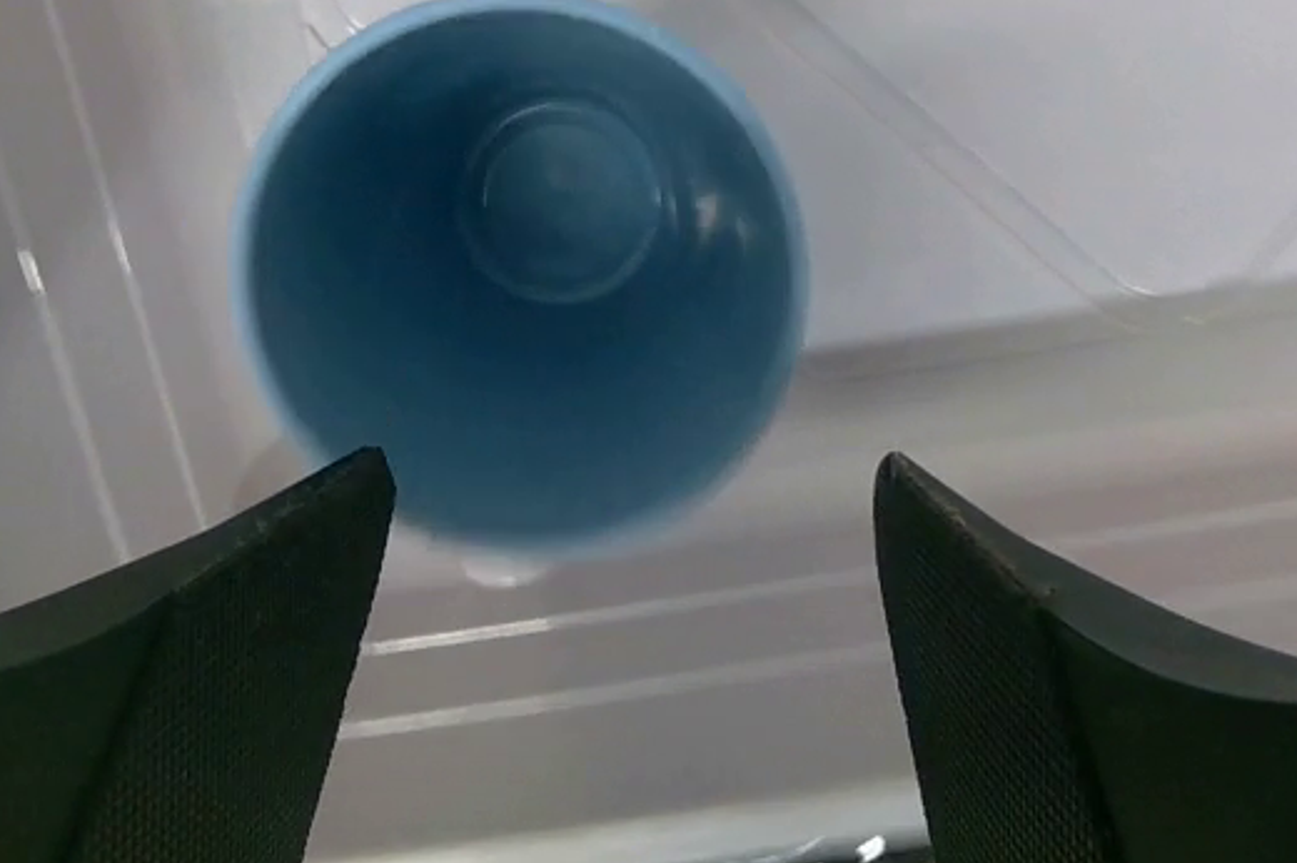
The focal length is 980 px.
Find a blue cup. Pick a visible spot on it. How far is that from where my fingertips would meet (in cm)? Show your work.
Where the fingertips would meet: pixel (626, 465), depth ≈ 14.9 cm
Blue cup: pixel (520, 240), depth ≈ 27.0 cm
Forward = object depth − fingertip depth = 27.0 − 14.9 = 12.1 cm
Right of the fingertips ≈ -3.4 cm
Down from the fingertips ≈ -4.8 cm
Straight-line distance = √(forward² + right² + down²) = √(12.1² + (-3.4)² + (-4.8)²) = 13.5 cm
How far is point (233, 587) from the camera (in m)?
0.10
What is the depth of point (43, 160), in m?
0.21
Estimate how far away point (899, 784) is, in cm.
20.2
